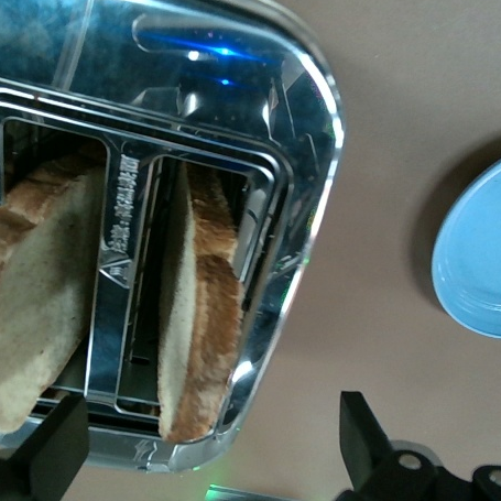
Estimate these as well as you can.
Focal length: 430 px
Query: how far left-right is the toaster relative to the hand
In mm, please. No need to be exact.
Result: 15 left
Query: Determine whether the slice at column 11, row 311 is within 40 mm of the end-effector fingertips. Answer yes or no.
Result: No
